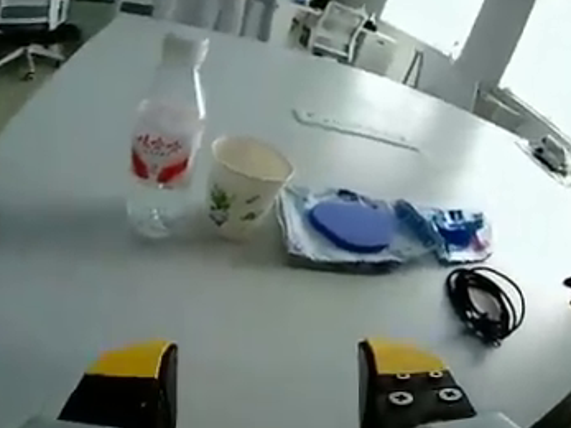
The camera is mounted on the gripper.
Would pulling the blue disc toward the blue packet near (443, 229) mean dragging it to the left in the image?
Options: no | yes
no
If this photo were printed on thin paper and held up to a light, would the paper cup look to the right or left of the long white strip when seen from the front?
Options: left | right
left
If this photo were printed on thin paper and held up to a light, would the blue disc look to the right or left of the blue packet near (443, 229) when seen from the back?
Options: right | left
right
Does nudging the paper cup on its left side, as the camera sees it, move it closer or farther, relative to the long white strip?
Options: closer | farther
closer
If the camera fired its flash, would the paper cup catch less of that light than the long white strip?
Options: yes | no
no
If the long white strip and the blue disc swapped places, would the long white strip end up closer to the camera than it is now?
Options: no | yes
yes
